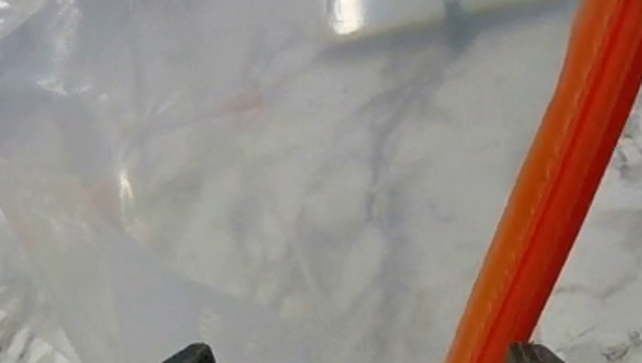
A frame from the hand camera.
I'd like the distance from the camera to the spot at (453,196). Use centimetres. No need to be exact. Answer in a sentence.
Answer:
Judging by eye, the spot at (453,196) is 53cm from the camera.
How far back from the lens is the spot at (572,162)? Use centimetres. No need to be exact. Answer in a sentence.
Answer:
From where the picture was taken, the spot at (572,162) is about 11cm away.
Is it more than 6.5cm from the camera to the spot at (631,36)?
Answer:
yep
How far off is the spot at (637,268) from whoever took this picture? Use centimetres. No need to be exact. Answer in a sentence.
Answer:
From where the picture was taken, the spot at (637,268) is about 44cm away.
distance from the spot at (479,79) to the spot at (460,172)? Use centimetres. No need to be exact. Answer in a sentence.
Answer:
The 3D distance between the spot at (479,79) and the spot at (460,172) comes to 9cm.
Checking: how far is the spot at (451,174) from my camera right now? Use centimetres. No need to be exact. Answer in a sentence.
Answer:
Along the camera's viewing axis, the spot at (451,174) is 55cm out.
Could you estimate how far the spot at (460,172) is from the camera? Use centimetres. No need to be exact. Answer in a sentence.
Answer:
The camera is separated from the spot at (460,172) by 55cm.
